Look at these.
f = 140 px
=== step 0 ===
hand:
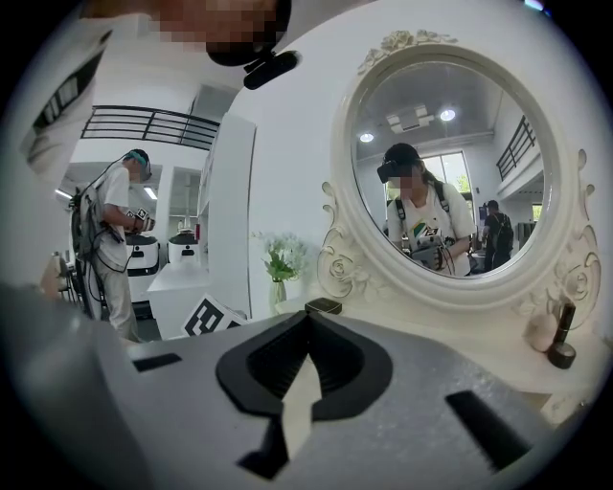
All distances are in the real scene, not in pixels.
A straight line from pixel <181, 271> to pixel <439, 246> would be 156.6 cm long.
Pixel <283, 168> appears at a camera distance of 57.9 cm.
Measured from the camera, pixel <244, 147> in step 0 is 84.5 cm away.
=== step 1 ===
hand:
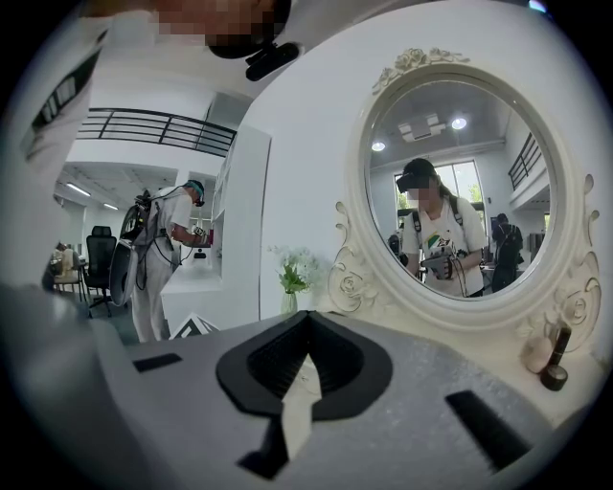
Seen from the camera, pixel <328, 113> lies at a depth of 47.5 cm.
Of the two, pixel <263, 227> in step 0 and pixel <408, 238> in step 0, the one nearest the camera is pixel <408, 238> in step 0.
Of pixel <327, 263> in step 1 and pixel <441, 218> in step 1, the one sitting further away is pixel <327, 263> in step 1.
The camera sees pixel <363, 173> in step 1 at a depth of 35.3 cm.
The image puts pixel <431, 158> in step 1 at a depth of 24.1 cm.
